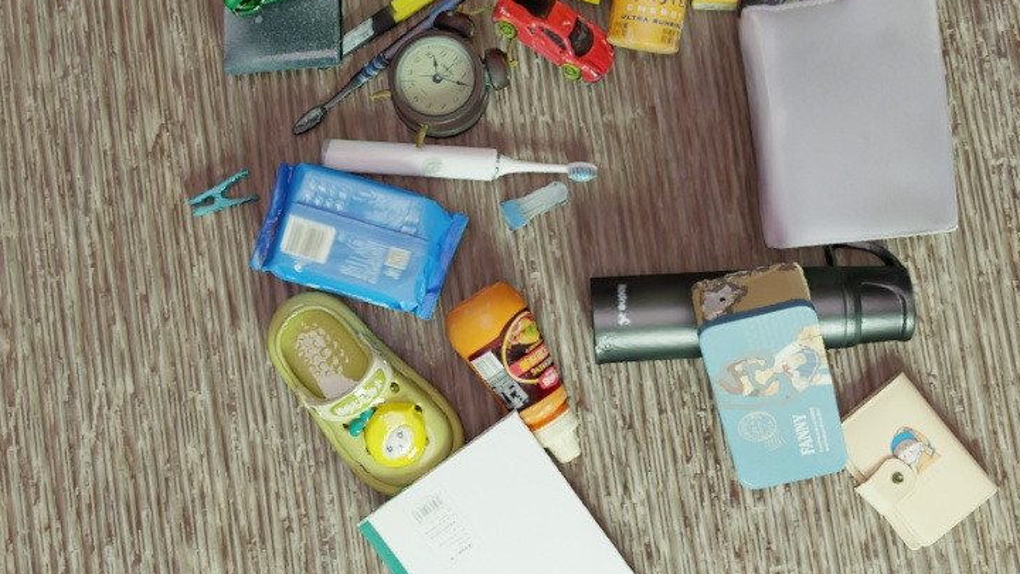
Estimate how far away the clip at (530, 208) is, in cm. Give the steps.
Edges: (504, 217), (569, 191)
Physical size parallel to the image plane: about 5.6 cm
Size in pixels = sqrt((569 - 504)^2 + (217 - 191)^2) = 70 px
Focal length: about 1300 px
Depth = focal length * physical size / size in pixels = 1300 * 5.6 / 70 = 104.0 cm
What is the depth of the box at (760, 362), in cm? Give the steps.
Edges: (747, 270), (794, 483)
Physical size parallel to the image plane: about 16.1 cm
Size in pixels = sqrt((794 - 747)^2 + (483 - 270)^2) = 218 px
Depth = focal length * physical size / size in pixels = 1300 * 16.1 / 218 = 96.0 cm
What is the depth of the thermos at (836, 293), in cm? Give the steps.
Edges: (593, 329), (912, 288)
Physical size parallel to the image plane: about 25.0 cm
Size in pixels = sqrt((912 - 593)^2 + (329 - 288)^2) = 322 px
Depth = focal length * physical size / size in pixels = 1300 * 25.0 / 322 = 100.9 cm
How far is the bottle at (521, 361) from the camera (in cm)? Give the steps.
Edges: (475, 292), (566, 462)
Physical size parallel to the image plane: about 15.0 cm
Size in pixels = sqrt((566 - 475)^2 + (462 - 292)^2) = 193 px
Depth = focal length * physical size / size in pixels = 1300 * 15.0 / 193 = 101.0 cm
